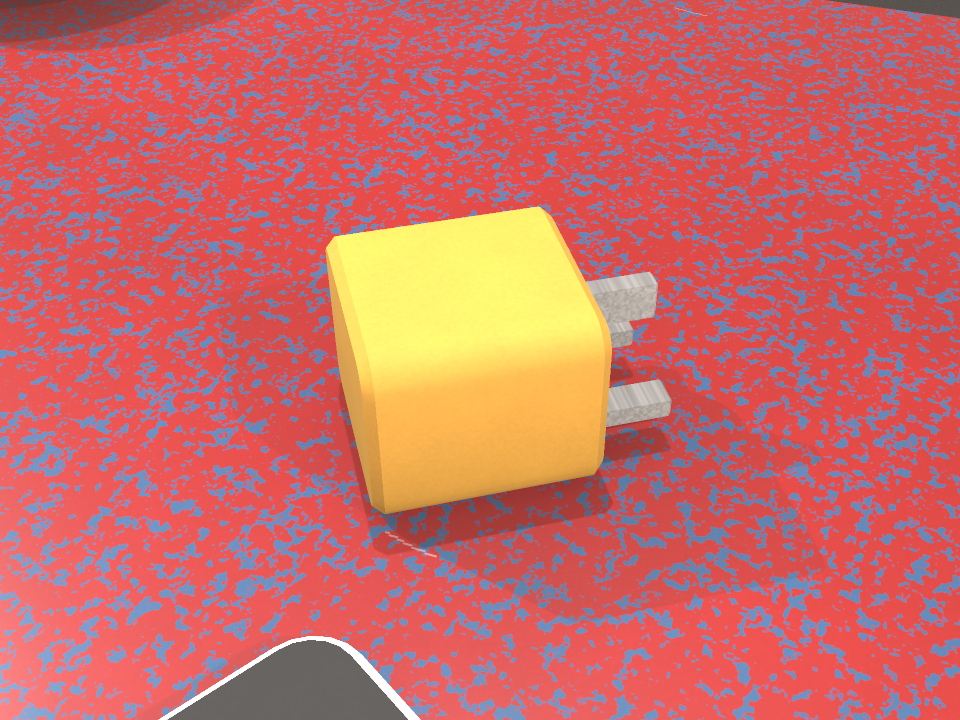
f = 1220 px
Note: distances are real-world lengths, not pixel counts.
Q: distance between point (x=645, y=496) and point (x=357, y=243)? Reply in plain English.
The vector from point (x=645, y=496) to point (x=357, y=243) has a length of 7.2 centimetres.
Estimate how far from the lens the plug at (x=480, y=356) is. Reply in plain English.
The estimated depth of the plug at (x=480, y=356) from the camera is 20.5 centimetres.
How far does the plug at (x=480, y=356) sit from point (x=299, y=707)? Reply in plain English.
The plug at (x=480, y=356) lies at a distance from point (x=299, y=707) of about 6.3 centimetres.
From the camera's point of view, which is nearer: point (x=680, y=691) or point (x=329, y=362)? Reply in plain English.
Looking at point (x=680, y=691) and point (x=329, y=362), what sits nearer the lens is point (x=680, y=691).
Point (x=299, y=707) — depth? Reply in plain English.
The distance from the camera to point (x=299, y=707) comes out to 18.6 centimetres.
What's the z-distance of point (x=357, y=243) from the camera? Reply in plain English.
Point (x=357, y=243) appears at a camera distance of 22.7 centimetres.
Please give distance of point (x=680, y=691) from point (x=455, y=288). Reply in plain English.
The Euclidean distance from point (x=680, y=691) to point (x=455, y=288) measures 7.8 centimetres.
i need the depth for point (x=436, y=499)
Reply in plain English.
From the look of it, point (x=436, y=499) is 22.2 centimetres from the camera.
